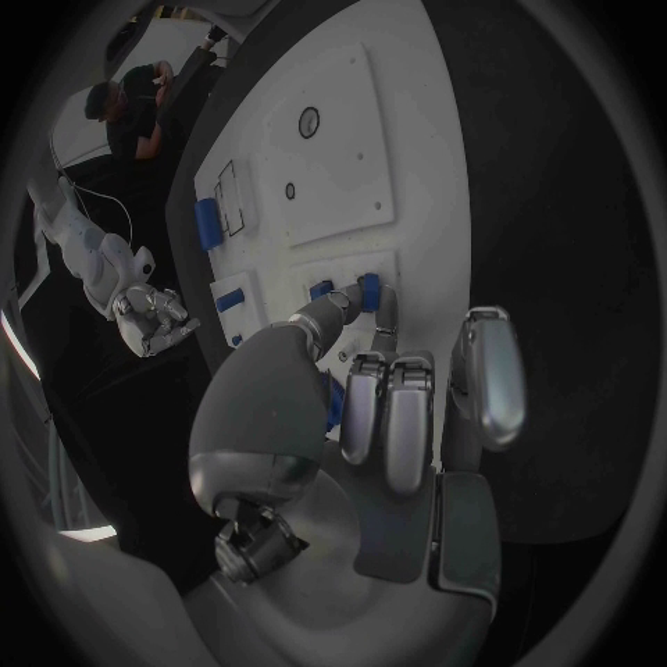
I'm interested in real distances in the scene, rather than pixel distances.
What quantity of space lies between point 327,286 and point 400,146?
0.10 meters

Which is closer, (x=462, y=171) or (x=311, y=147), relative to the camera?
(x=462, y=171)

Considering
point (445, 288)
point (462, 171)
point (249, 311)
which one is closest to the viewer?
point (462, 171)

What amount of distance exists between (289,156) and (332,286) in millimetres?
103

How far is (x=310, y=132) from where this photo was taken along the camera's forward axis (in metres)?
0.12

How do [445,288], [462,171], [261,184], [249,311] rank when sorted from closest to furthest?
1. [462,171]
2. [445,288]
3. [261,184]
4. [249,311]

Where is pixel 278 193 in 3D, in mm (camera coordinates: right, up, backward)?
(-55, 107, -155)

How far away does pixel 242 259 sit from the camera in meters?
0.24

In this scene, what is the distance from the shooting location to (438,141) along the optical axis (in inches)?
3.25

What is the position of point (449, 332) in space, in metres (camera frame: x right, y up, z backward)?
(0.084, 0.001, -0.124)

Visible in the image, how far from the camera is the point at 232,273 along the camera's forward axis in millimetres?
266

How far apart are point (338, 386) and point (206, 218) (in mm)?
269

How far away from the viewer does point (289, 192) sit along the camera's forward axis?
0.485 ft

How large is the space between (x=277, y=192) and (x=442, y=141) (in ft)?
0.47

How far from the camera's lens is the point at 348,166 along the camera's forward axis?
0.11 m

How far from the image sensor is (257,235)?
0.20 m

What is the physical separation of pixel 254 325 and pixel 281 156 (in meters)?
0.18

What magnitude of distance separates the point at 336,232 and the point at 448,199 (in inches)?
3.27

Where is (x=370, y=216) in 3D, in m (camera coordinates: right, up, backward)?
(0.023, 0.066, -0.119)

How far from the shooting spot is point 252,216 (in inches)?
7.31

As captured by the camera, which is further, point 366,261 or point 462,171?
point 366,261

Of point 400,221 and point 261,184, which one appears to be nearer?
point 400,221

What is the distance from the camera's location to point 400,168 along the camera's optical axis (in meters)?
0.10
